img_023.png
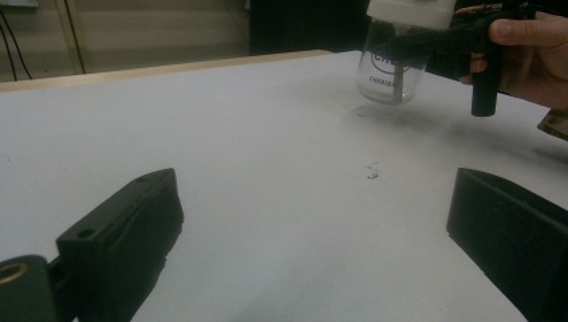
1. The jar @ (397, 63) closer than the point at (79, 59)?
Yes.
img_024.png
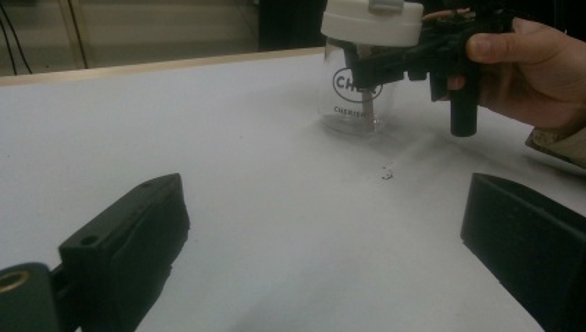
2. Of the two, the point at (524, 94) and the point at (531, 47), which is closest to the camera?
The point at (531, 47).
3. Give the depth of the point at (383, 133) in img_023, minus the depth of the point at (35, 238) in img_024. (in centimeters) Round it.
17 cm.
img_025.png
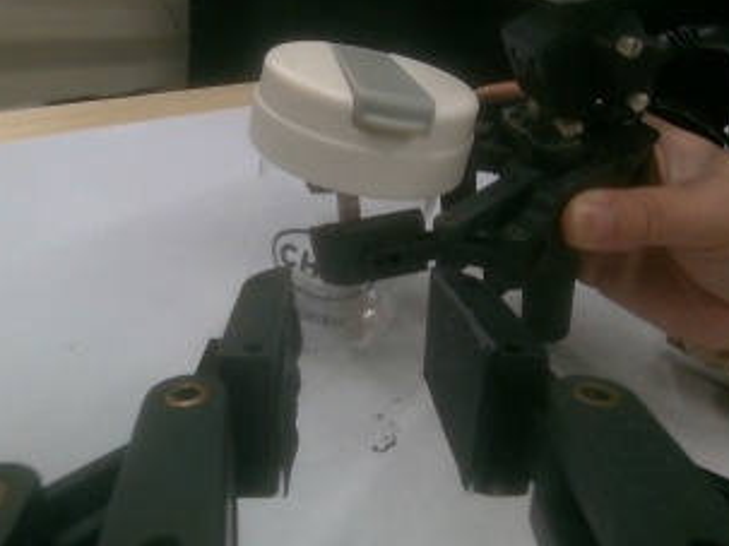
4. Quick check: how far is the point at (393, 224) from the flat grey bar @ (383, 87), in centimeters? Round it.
About 4 cm.
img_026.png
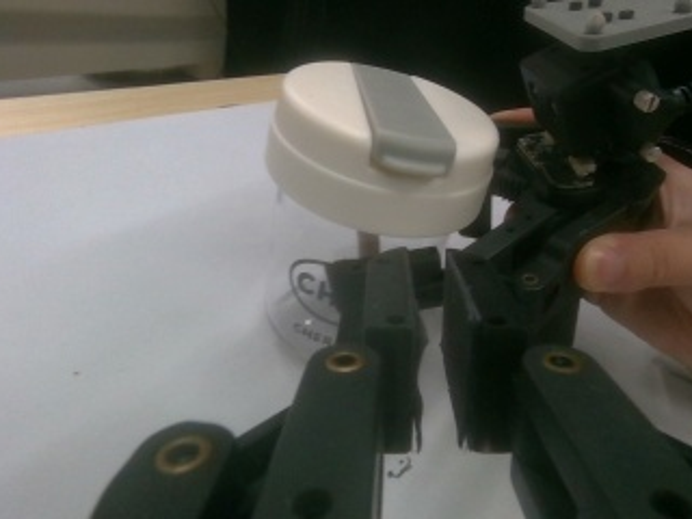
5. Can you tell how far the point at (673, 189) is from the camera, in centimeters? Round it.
About 17 cm.
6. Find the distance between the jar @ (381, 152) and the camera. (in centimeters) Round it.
About 14 cm.
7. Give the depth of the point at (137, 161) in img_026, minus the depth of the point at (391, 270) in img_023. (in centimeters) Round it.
15 cm.
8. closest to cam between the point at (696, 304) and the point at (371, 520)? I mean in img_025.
The point at (371, 520).
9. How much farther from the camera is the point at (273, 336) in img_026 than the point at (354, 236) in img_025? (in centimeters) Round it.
5 cm.
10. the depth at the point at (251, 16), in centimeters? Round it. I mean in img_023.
About 163 cm.
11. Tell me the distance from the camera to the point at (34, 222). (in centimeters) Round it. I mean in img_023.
About 17 cm.
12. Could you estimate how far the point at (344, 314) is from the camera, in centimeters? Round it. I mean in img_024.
About 14 cm.
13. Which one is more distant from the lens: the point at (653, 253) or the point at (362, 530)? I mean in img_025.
The point at (653, 253).
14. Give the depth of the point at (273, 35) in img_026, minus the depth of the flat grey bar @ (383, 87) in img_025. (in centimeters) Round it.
125 cm.
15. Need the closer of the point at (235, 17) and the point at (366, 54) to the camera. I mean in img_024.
The point at (366, 54).
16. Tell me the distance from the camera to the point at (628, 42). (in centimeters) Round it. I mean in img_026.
About 13 cm.
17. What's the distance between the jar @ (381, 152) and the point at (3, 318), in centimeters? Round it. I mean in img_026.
About 18 cm.
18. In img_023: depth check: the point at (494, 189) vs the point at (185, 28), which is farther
The point at (185, 28).
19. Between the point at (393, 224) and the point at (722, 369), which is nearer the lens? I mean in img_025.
The point at (393, 224).
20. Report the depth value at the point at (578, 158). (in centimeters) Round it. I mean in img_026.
About 16 cm.
